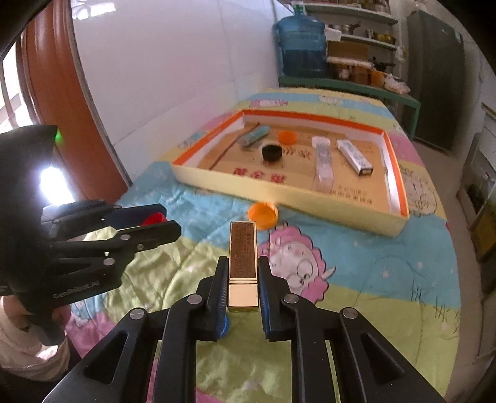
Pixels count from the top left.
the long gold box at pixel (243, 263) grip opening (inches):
0.7
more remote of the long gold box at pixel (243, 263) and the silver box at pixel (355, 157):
silver box
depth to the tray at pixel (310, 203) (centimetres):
18.4
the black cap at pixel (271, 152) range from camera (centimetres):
26.5
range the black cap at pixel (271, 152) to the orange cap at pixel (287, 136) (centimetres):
5.7
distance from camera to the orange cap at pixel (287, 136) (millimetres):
293
